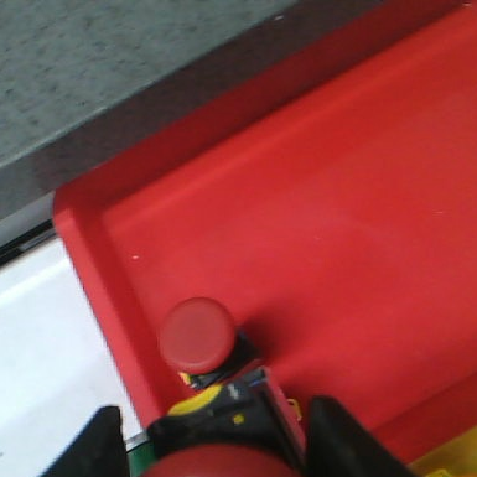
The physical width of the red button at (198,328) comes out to 37 mm.
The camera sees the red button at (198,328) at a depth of 286 mm.
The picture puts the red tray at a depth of 361 mm.
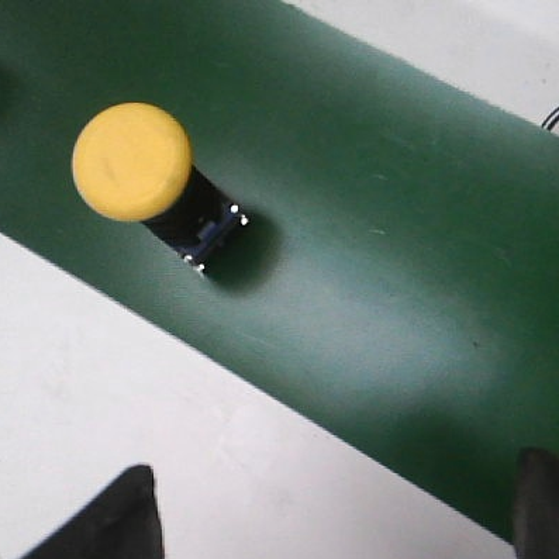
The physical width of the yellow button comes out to 33 mm.
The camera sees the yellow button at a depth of 189 mm.
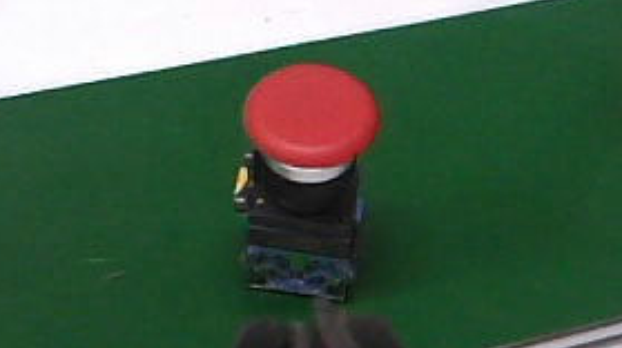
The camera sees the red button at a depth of 304 mm.
